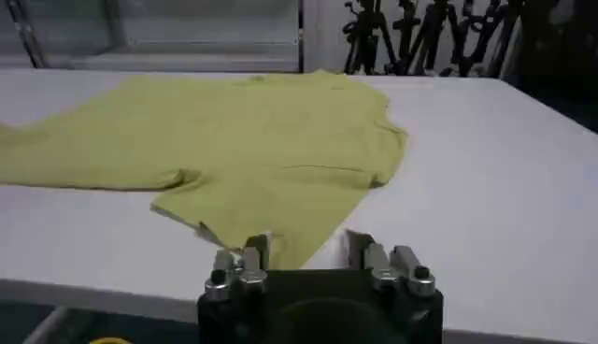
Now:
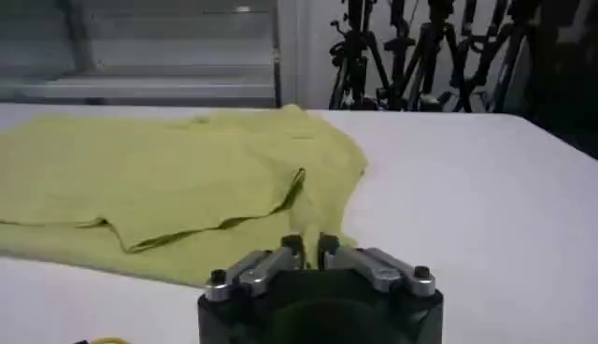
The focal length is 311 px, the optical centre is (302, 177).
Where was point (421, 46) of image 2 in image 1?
[426, 25]
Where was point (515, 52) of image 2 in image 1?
[509, 31]
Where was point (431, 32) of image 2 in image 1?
[435, 12]
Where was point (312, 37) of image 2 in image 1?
[325, 17]
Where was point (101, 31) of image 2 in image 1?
[132, 10]
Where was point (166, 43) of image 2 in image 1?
[192, 22]
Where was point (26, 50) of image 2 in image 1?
[72, 28]
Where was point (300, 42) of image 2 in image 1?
[314, 22]
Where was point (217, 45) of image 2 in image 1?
[239, 24]
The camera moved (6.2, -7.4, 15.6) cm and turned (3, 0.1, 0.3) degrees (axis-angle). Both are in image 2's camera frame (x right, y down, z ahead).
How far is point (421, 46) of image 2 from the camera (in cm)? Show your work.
Same point in image 1: (426, 25)
Lens distortion: small
Corrected for the turn = (426, 25) rotated by (-3, -0.1, -0.3) degrees = (422, 44)
Shift in y = 44 - 46 = -2 px, too small to triangulate
Depth ≈ 105.8 cm
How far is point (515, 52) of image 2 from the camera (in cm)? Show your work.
Same point in image 1: (509, 31)
Lens distortion: small
Corrected for the turn = (509, 31) rotated by (-3, -0.1, -0.3) degrees = (503, 50)
Shift in x = 503 - 515 = -12 px
Pixels from centre = 503 - 302 = 201 px
Depth = (focal length · move right - pixels from centre · move ahead) / shift = (311 · 6.2 - 201 · 15.6) / (-12) = (1928.2 - 3135.6) / (-12) = -1207.4 / (-12) = 100.6 cm
